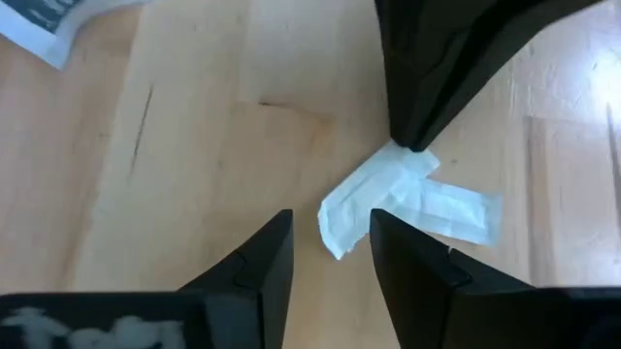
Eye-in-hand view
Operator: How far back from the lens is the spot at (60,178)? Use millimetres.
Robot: 119 millimetres or so.
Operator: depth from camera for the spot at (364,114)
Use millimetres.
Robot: I'd estimate 137 millimetres.
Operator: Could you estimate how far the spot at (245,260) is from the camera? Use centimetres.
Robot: Close to 6.9 centimetres.
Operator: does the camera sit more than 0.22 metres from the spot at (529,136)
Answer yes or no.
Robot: No
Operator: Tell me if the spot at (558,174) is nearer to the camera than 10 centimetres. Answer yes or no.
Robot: No
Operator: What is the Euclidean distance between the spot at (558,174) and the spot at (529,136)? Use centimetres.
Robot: Straight line: 2.1 centimetres.
